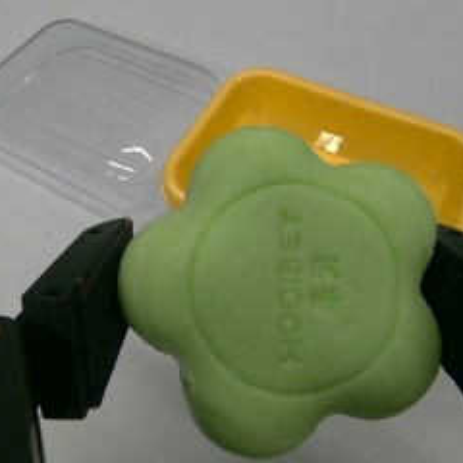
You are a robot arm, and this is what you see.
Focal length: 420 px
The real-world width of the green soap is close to 0.06 m.
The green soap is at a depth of 0.07 m.
